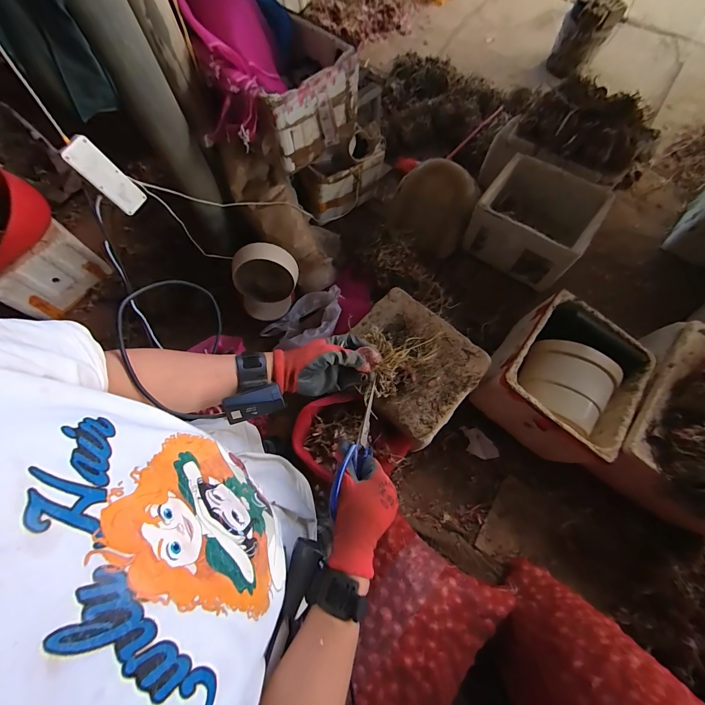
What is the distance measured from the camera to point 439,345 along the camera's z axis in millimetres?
1118

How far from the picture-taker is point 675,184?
1.902m

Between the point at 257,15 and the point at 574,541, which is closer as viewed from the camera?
the point at 257,15

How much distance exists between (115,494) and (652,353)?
5.242 feet

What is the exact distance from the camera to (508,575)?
1201 mm

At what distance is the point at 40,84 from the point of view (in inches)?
30.52

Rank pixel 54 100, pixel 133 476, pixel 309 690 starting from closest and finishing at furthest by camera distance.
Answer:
pixel 133 476 → pixel 309 690 → pixel 54 100

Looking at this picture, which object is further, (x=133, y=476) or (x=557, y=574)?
(x=557, y=574)

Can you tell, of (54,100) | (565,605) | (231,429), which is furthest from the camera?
(565,605)

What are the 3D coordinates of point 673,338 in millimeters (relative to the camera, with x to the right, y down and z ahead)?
(1200, -51, 1188)

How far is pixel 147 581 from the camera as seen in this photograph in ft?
0.641

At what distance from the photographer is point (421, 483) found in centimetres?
133.0

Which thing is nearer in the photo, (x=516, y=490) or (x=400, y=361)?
(x=400, y=361)

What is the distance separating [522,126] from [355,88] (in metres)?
0.934

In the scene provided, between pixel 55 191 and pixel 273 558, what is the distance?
256.1 cm

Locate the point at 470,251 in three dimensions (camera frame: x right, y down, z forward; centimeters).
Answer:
(62.0, -53.0, 166.7)

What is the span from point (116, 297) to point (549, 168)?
2.323 meters

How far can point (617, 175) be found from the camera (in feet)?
4.839

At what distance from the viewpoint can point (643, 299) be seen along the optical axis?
5.419ft

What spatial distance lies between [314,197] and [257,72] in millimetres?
527

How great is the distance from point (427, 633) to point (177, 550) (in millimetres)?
998

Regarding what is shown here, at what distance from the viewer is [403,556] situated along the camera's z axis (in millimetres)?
996

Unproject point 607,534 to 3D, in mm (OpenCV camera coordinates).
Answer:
(984, 702, 1228)
